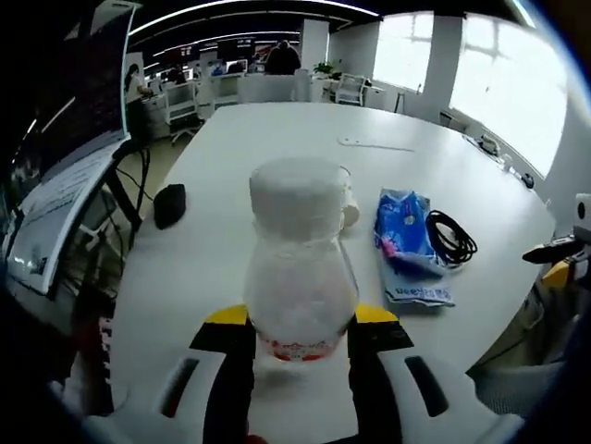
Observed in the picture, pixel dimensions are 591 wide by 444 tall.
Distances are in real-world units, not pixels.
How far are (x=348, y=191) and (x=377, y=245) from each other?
8.2cm

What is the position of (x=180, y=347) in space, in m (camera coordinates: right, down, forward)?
(-0.123, 0.133, 0.150)

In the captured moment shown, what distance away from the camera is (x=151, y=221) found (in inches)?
10.73

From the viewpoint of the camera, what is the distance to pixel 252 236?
0.862 ft

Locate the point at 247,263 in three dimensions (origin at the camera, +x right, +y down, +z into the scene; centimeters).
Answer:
(-5.9, 5.1, 23.3)

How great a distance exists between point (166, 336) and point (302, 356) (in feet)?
0.57

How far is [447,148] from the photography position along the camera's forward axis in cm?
64.0

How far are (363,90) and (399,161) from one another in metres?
3.23

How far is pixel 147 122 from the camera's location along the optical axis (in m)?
2.08

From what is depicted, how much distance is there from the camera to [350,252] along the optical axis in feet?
0.82

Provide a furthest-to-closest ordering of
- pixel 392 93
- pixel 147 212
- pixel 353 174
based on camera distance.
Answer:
pixel 392 93 > pixel 353 174 > pixel 147 212

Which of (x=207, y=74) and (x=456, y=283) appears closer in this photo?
(x=456, y=283)

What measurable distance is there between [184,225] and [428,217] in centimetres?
38.7

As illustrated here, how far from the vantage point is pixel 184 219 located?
280mm

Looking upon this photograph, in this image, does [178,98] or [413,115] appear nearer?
[413,115]

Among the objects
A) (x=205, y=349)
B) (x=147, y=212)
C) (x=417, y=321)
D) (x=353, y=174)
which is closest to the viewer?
(x=205, y=349)

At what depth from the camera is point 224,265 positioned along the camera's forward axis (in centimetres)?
22.8

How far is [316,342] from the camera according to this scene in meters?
0.08

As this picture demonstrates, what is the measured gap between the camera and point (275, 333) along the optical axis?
0.08 meters

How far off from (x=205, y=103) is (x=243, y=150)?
2.96m

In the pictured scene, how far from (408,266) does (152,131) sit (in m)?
3.49

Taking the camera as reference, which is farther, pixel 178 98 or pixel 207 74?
pixel 207 74

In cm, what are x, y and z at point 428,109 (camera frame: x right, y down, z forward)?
(115.9, -98.7, 120.4)
